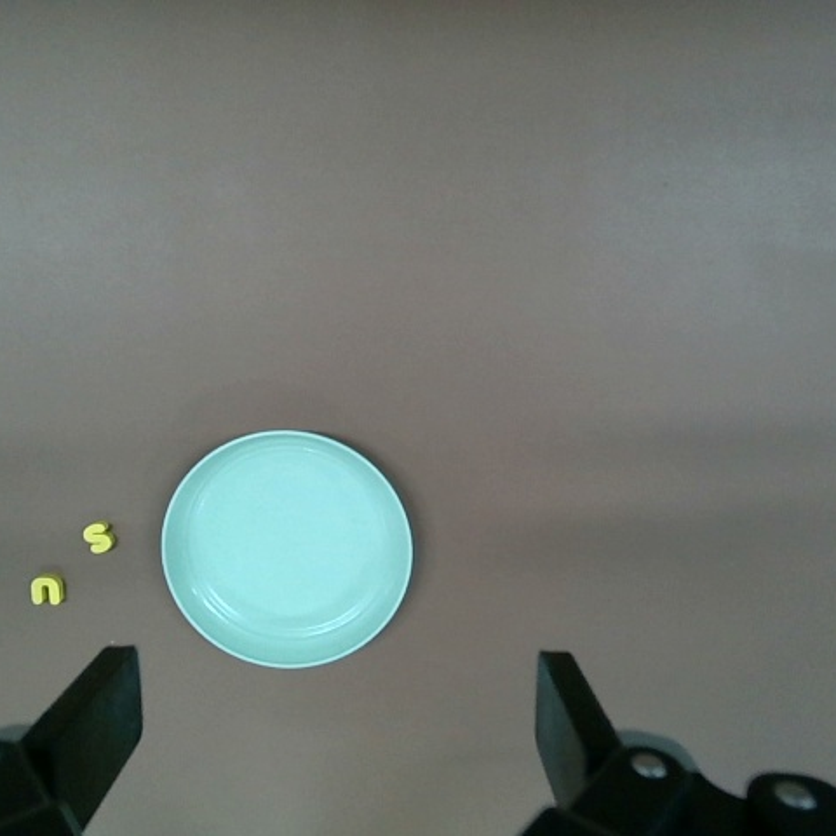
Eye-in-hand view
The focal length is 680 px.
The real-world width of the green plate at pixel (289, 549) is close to 20.0 cm.
